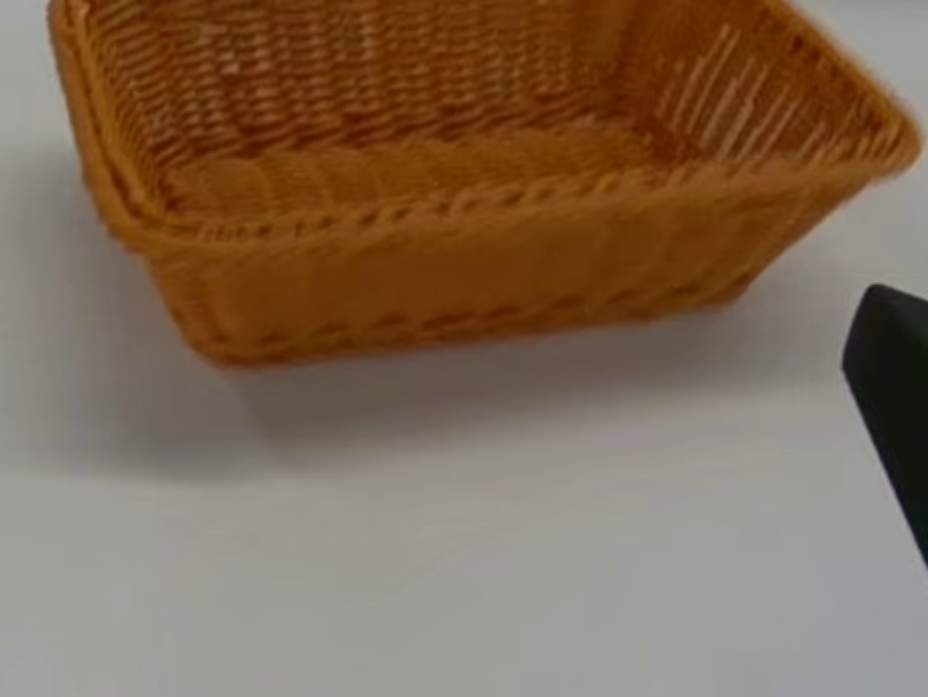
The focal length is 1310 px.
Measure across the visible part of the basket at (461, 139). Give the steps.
Real size ~ 29.7 cm
Edges: (86, 179), (882, 86)
Size in pixels = sqrt((882 - 86)**2 + (179 - 86)**2) = 801 px
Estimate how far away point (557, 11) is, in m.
0.594
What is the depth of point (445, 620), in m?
0.408
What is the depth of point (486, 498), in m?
0.447
